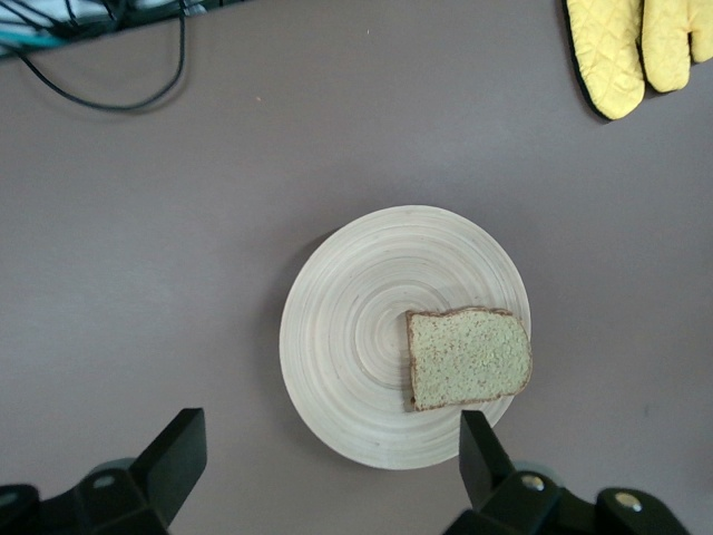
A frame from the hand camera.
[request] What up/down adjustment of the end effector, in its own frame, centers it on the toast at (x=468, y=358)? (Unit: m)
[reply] The up/down offset of the toast at (x=468, y=358) from the tool axis, in the end effector's frame, is 0.069 meters down.
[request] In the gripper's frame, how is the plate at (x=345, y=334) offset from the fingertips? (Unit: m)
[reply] Move the gripper 0.007 meters left, 0.039 meters down and 0.332 meters forward.
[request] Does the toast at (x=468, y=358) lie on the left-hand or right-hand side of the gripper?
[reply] Going by the photo, right.
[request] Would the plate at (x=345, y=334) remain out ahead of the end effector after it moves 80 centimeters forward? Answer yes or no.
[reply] No
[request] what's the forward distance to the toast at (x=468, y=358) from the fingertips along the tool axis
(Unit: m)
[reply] Something like 0.341 meters.
